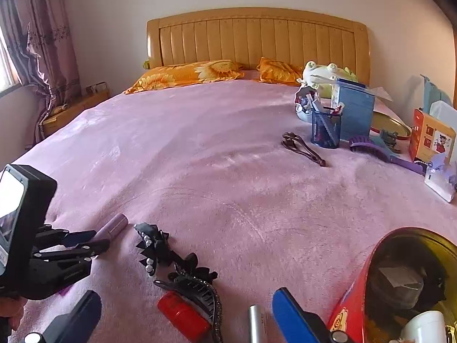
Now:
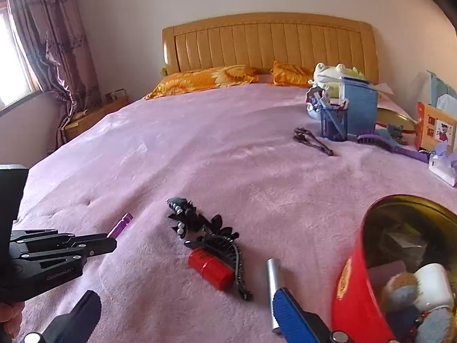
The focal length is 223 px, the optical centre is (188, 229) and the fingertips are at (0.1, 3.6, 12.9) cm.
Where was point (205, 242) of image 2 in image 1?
[178, 284]
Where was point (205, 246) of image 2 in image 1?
[178, 289]
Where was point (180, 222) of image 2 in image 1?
[149, 258]
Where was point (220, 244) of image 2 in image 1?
[194, 288]
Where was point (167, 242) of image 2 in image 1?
[134, 278]
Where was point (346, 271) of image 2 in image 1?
[341, 313]
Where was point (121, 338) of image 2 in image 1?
out of view
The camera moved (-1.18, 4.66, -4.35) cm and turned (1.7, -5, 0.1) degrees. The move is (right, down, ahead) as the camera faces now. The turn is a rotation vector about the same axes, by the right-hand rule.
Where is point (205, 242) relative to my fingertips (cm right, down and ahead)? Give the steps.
Match in image 1: (178, 284)
Lens distortion: small
With the camera's turn undone = (178, 284) rotated by (-1.7, 5, -0.1) degrees = (198, 291)
Shift in y = 291 - 242 = 49 px
Pixels from centre = 291 - 229 = 62 px
Depth = (focal length * move down - pixels from centre * move ahead) / shift = (223 * 4.66 - 62 * (-4.35)) / 49 = (1039.18 - (-269.7)) / 49 = 1308.88 / 49 = 26.7 cm
Right of the camera = (x - centre x) * depth / focal length = (205 - 188) * 26.7 / 223 = 2.0 cm
Down from the camera = (y - centre y) * depth / focal length = (242 - 229) * 26.7 / 223 = 1.6 cm
Offset = (right, down, depth) - fingertips = (2.0, 1.6, 26.7) - (0.1, 3.6, 12.9) = (1.9, -2.0, 13.8) cm
Between the fingers? no
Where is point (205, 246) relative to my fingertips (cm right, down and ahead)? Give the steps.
Match in image 1: (178, 289)
Lens distortion: small
With the camera's turn undone = (178, 289) rotated by (-1.7, 5, -0.1) degrees = (198, 296)
Shift in y = 296 - 246 = 50 px
Pixels from centre = 296 - 229 = 67 px
Depth = (focal length * move down - pixels from centre * move ahead) / shift = (223 * 4.66 - 67 * (-4.35)) / 50 = (1039.18 - (-291.45)) / 50 = 1330.63 / 50 = 26.6 cm
Right of the camera = (x - centre x) * depth / focal length = (205 - 188) * 26.6 / 223 = 2.0 cm
Down from the camera = (y - centre y) * depth / focal length = (246 - 229) * 26.6 / 223 = 2.0 cm
Offset = (right, down, depth) - fingertips = (2.0, 2.0, 26.6) - (0.1, 3.6, 12.9) = (1.9, -1.6, 13.7) cm
Between the fingers? no
